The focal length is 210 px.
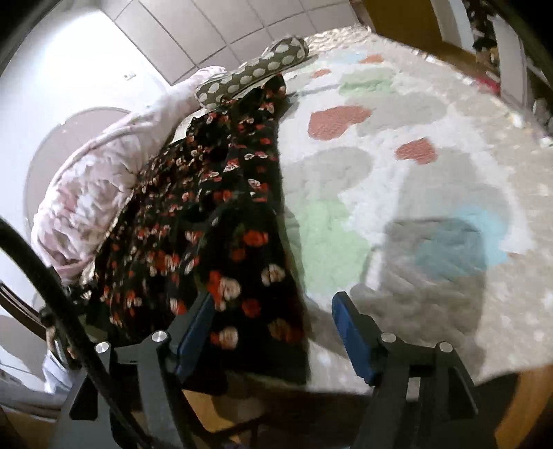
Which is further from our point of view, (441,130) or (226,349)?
(441,130)

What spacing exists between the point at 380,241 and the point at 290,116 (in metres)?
0.274

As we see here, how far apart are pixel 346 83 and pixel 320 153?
0.724 ft

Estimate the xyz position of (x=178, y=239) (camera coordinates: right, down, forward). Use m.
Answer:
(-0.107, 0.002, 0.225)

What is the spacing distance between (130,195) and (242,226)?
720 mm

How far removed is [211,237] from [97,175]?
0.701 metres

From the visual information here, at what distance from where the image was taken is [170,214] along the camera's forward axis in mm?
309

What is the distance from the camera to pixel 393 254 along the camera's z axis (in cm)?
14.3

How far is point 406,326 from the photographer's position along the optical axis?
0.114m

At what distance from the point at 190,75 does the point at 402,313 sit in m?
2.651

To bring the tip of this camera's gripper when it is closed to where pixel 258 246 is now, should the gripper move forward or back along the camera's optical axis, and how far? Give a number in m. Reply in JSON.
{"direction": "forward", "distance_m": 0.028}

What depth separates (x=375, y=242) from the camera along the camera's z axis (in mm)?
154

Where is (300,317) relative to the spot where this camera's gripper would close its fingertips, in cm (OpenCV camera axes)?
(2.0, 2.5, 2.8)

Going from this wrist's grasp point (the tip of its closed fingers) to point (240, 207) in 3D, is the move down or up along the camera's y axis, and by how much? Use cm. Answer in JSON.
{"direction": "up", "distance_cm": 6.1}

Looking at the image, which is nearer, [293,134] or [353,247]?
[353,247]

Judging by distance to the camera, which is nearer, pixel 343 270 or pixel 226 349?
pixel 226 349

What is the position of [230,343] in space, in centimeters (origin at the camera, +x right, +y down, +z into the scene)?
(-3.0, 7.5, 13.6)

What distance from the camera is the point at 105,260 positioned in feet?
1.129

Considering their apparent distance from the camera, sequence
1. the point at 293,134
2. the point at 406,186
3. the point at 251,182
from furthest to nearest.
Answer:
1. the point at 293,134
2. the point at 251,182
3. the point at 406,186

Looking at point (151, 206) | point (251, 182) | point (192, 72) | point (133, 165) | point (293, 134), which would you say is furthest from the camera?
point (192, 72)

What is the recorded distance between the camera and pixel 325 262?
168 millimetres

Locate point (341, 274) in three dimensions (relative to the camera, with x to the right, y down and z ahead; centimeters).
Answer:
(5.3, 2.9, 15.7)

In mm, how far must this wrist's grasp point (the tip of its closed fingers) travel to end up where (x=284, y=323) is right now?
31

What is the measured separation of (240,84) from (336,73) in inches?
13.85

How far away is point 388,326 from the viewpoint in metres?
0.121

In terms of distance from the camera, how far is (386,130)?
0.660ft

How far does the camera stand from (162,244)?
237 mm
